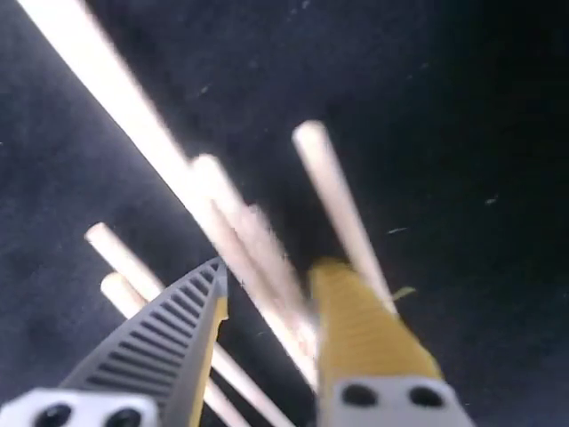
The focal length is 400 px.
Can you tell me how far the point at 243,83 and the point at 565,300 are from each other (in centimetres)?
12.2

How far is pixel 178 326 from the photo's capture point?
0.096 meters

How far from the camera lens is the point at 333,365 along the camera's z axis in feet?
0.279

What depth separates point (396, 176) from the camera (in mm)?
105

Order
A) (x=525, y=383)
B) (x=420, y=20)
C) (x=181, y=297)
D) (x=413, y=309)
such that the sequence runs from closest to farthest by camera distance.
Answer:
(x=420, y=20), (x=181, y=297), (x=413, y=309), (x=525, y=383)

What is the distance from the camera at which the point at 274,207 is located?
0.366ft

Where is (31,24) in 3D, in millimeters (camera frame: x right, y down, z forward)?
(-52, -39, 86)

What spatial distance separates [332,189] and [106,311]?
0.088 m

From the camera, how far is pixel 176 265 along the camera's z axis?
0.411ft

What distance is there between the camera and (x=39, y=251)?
0.123 meters

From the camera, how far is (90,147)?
10.2cm

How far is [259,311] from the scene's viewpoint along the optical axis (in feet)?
0.440

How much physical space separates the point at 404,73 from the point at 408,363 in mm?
63

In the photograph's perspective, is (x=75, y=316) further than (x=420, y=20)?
Yes

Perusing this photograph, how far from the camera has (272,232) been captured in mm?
117

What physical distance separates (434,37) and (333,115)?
0.085 feet

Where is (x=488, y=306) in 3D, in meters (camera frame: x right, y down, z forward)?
(0.069, 0.032, 0.131)

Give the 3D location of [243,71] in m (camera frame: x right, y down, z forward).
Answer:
(-0.007, -0.030, 0.090)

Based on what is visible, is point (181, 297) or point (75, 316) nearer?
point (181, 297)

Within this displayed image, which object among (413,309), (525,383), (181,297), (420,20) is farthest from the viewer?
(525,383)

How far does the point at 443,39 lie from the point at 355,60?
0.061ft

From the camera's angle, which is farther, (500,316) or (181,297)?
(500,316)

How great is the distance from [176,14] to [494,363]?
154mm
